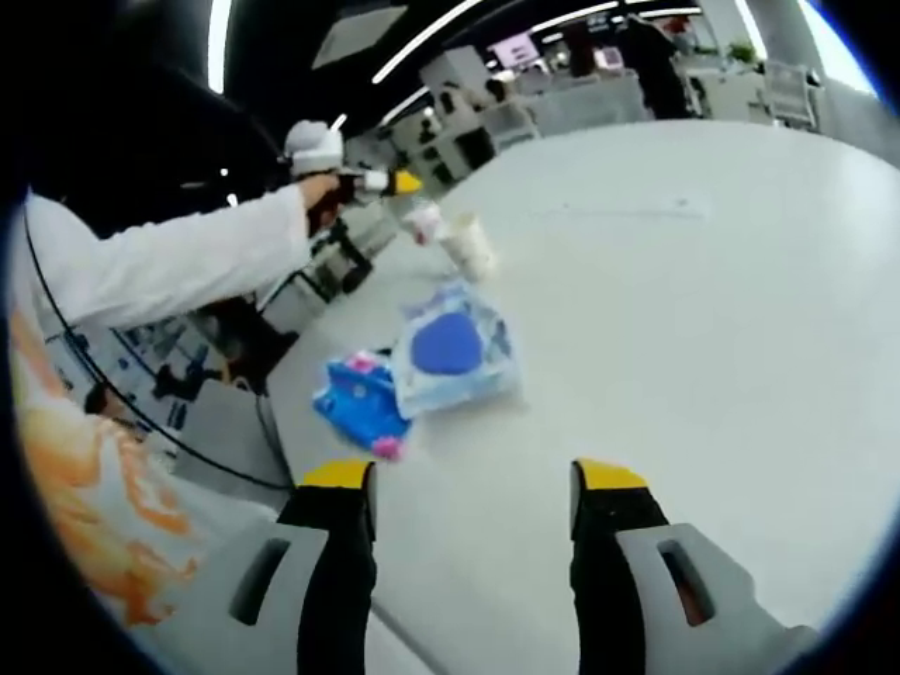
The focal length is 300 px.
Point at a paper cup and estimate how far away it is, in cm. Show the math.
Position in the image: (464, 239)
Endpoints: (453, 260), (485, 237)
Span in the image = √((485 - 453)² + (260 - 237)²) = 39 px
Real span ≈ 5.4 cm
Depth = focal length · real span / span in the image = 300 · 5.4 / 39 = 41.5 cm
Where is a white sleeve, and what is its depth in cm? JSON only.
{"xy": [267, 245], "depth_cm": 26.4}
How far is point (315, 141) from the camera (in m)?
0.274
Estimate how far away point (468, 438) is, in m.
0.253
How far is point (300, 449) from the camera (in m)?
0.360
